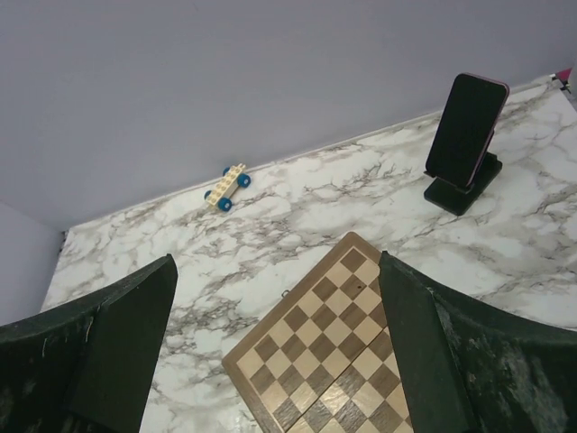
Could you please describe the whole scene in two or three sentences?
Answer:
A folding wooden chessboard lies open on a white, marble-patterned surface, with a dark gripper finger on either side of the view. Behind it are a small yellowish toy-like object with blue wheels and a black stand holding a dark, flat panel. A plain grey wall or panel runs along the back.
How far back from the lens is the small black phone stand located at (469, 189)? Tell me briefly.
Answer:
Looks like 505 mm.
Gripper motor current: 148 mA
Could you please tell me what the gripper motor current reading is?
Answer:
The gripper motor current is 148 mA.
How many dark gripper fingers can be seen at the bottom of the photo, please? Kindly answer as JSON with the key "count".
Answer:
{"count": 2}
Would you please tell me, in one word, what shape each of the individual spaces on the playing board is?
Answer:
Square
